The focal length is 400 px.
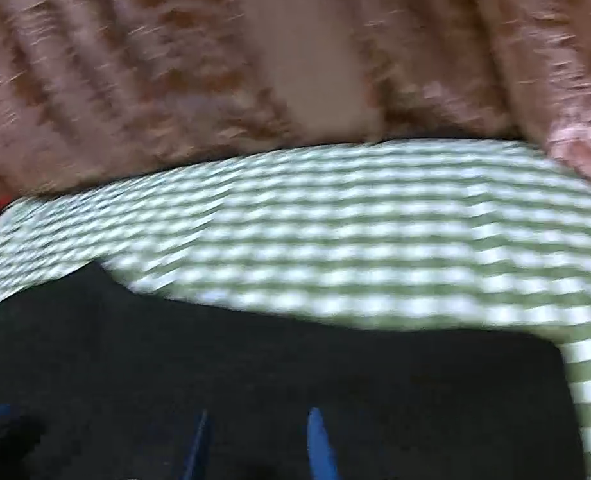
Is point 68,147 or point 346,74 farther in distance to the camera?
point 68,147

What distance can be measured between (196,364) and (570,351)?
223mm

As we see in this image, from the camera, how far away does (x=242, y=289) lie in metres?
0.286

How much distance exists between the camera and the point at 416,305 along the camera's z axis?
24.0 centimetres

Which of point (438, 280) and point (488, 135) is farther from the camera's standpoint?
point (488, 135)

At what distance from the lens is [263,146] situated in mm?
517

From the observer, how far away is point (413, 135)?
0.450 metres

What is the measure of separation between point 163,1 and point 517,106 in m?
0.393

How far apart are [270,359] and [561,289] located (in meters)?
0.202

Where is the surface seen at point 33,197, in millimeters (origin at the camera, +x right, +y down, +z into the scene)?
(-498, -107, 642)

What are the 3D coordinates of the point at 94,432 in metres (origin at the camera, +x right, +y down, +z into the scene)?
(-0.119, 0.109, 0.189)

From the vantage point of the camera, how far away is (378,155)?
1.349ft

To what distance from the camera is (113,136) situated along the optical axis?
1.683ft

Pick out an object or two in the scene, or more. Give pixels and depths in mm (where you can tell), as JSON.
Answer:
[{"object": "pants", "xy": [320, 366]}, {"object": "bed", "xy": [448, 211], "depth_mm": 315}]

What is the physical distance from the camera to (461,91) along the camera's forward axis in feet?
1.288

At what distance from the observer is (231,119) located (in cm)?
48.9

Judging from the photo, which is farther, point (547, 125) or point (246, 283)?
point (547, 125)

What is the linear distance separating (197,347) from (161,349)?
0.086 ft
